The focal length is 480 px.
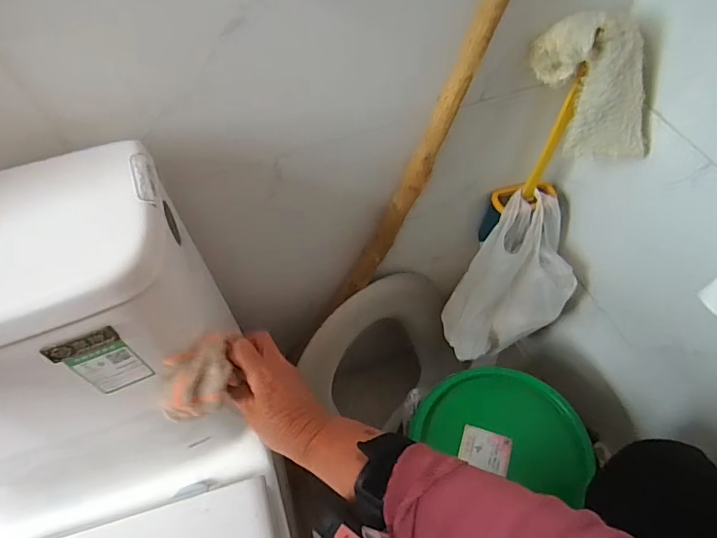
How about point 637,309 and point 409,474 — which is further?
point 637,309

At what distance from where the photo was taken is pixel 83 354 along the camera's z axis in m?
0.374

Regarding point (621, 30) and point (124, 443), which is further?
point (124, 443)

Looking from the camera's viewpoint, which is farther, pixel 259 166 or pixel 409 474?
pixel 259 166

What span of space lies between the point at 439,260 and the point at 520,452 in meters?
0.333

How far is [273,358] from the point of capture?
0.471 m

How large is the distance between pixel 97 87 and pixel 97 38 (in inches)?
1.64

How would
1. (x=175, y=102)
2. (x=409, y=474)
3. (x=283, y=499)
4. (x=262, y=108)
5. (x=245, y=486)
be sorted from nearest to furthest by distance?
(x=409, y=474) → (x=175, y=102) → (x=262, y=108) → (x=245, y=486) → (x=283, y=499)

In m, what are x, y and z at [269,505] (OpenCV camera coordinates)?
(-0.097, 0.260, 0.519)

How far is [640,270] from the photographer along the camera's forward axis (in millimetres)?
664

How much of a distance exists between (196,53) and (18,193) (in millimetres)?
181

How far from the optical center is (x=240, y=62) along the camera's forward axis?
0.423m

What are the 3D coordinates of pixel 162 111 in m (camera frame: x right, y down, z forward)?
(-0.172, -0.138, 0.428)

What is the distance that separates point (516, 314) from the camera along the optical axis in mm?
750

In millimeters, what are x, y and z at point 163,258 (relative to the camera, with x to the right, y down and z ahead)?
(-154, -8, 383)

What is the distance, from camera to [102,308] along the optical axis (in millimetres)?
353

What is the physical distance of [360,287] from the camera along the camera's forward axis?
28.55 inches

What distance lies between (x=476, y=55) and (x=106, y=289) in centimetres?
38.9

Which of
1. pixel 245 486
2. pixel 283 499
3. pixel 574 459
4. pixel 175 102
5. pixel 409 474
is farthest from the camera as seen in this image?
pixel 574 459

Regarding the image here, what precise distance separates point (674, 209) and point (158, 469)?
70.1 cm

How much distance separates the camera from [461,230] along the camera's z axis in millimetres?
779

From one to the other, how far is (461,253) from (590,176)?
224 mm

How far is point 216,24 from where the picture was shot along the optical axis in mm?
390
